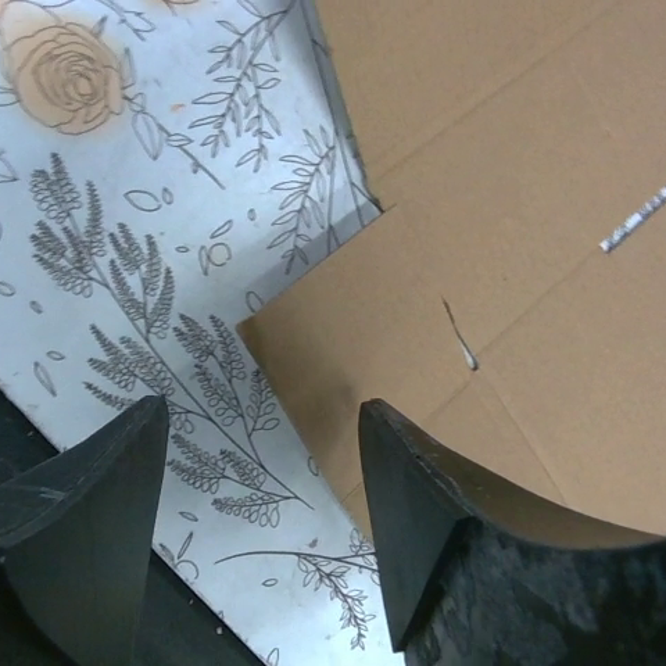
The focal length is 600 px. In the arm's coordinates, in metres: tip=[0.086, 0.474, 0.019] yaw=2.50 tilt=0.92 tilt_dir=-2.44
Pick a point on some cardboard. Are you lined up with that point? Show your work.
Cardboard: pixel (650, 398)
Going straight down, the gripper lands at: (250, 408)
Gap right in the image ≈ 0.141 m
Gap up in the image ≈ -0.001 m
Image right, in the arm's axes = (cos(yaw), sin(yaw)) = (cos(2.50), sin(2.50)) = (-0.801, 0.598)
Image up, in the arm's axes = (-sin(yaw), cos(yaw)) = (-0.598, -0.801)
Move = gap right × image right + gap up × image up = 0.141 × (-0.801, 0.598) + (-0.001) × (-0.598, -0.801) = (-0.112, 0.085) m
Target = tip + move = (0.086, 0.474) + (-0.112, 0.085) = (-0.026, 0.559) m
Distance to move = √((-0.112)² + 0.085²) = 0.141 m
Lined up (within 0.02 m)? 0.141 ≥ 0.02, so no
